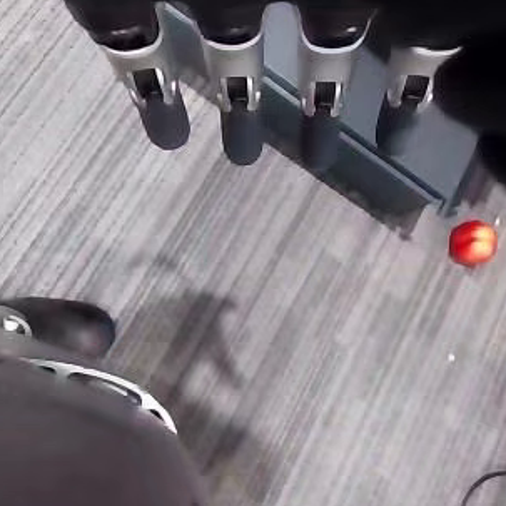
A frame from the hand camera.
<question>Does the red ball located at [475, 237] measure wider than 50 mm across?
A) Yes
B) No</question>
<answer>A) Yes</answer>
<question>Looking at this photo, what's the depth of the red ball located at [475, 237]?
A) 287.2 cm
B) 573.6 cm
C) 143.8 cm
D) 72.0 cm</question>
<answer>D) 72.0 cm</answer>
